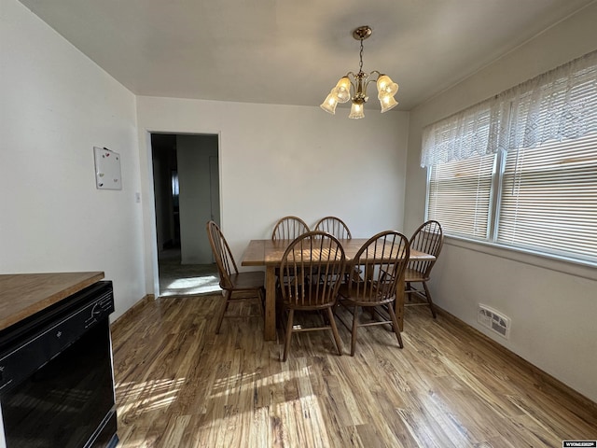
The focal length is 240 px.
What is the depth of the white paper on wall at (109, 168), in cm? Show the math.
Edge pixels: (105, 147), (108, 190)
Physical size ≈ 37.8 cm
Apparent size = sqrt((108 - 105)^2 + (190 - 147)^2) = 43 px
Depth = focal length * physical size / apparent size = 240 * 37.8 / 43 = 211.0 cm
